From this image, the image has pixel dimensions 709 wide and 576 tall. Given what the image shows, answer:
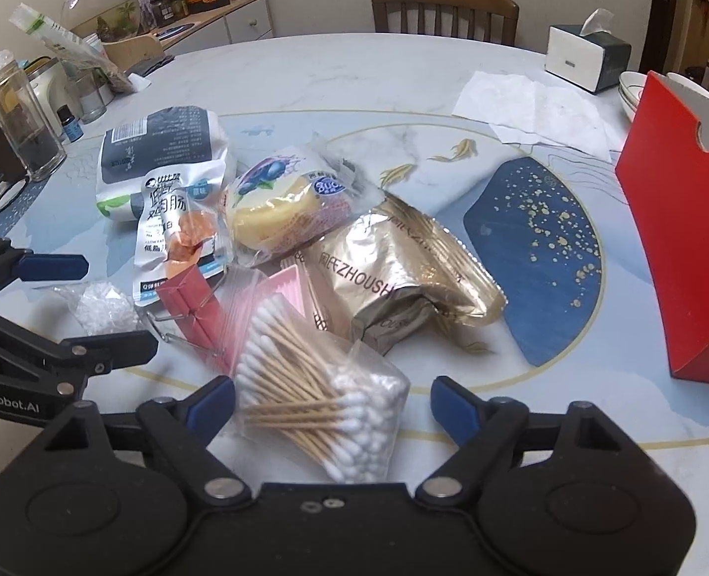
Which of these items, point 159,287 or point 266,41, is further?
point 266,41

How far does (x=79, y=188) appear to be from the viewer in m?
0.323

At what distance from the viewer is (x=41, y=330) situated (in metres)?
0.210

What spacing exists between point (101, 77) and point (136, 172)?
1.371ft

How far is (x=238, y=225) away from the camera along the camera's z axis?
203 mm

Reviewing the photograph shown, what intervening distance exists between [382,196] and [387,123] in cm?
10.8

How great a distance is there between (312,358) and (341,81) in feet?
1.220

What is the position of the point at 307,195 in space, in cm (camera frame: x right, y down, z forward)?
(-2.6, -5.1, 19.8)

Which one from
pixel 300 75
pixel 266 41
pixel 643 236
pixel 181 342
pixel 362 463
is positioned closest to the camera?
pixel 362 463

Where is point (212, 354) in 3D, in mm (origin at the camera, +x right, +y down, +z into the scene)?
(-68, 32, 166)

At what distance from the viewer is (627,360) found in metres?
0.170

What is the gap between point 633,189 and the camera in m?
0.235

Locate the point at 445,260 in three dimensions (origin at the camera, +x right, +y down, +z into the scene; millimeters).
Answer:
(42, -13, 167)

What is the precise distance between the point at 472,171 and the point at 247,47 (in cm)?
51.0

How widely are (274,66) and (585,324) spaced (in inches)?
19.42

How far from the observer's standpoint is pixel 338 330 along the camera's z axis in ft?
0.534

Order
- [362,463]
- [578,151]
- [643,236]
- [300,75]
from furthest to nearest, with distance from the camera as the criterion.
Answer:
[300,75]
[578,151]
[643,236]
[362,463]

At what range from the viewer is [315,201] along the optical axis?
19.9 cm

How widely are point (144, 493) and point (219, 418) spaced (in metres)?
0.061

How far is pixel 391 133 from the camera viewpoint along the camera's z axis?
1.012 ft

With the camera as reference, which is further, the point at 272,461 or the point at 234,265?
the point at 234,265

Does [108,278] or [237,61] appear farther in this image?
[237,61]

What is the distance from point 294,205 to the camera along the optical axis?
0.650 ft
